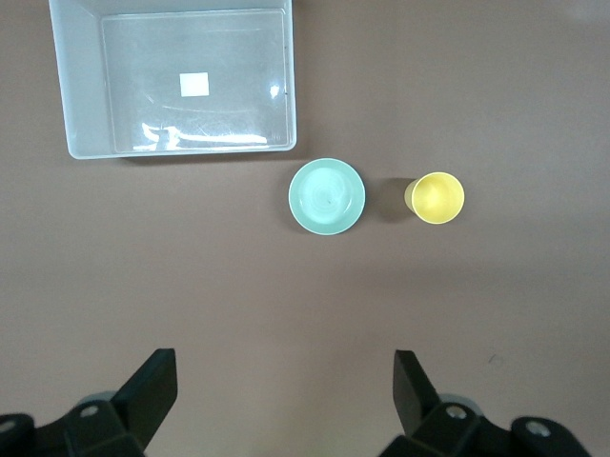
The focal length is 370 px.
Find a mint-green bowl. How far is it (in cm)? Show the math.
Location: (327, 192)
Edge pixels: (326, 158), (326, 234)
Size in the image = 234 - 158 = 76 px
Physical size ~ 12.2 cm
Distance from the camera = focal length * physical size / size in the image = 370 * 12.2 / 76 = 59.4 cm
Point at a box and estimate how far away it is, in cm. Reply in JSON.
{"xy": [164, 76], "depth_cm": 59.1}
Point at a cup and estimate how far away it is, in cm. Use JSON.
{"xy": [435, 195], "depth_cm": 60.7}
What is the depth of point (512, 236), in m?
0.629
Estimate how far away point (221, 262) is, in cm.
63.4
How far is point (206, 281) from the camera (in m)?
0.638
